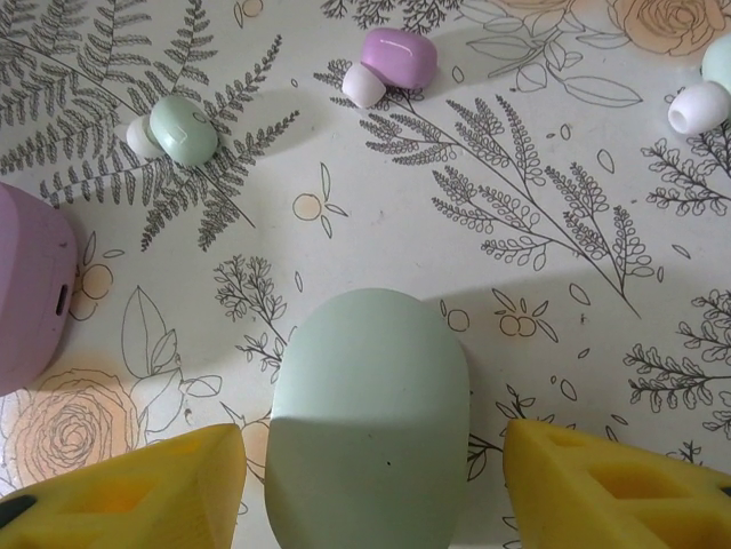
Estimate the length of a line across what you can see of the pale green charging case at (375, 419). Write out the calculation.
Actual size: about 3.9 cm
Endpoints: (272, 416), (468, 423)
Apparent size = sqrt((468 - 272)^2 + (423 - 416)^2) = 196 px
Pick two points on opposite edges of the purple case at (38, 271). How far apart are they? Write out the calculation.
Actual size: about 4.9 cm
Endpoints: (38, 199), (38, 374)
Apparent size = 374 - 199 = 175 px
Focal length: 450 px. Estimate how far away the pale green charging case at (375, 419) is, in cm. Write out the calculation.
Depth = focal length * actual size / apparent size = 450 * 3.9 / 196 = 9.0 cm
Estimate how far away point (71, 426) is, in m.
0.123
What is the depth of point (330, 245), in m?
0.123
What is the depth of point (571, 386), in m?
0.107
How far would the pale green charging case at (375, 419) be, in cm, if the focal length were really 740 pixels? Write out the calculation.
Depth = focal length * actual size / apparent size = 740 * 3.9 / 196 = 14.7 cm
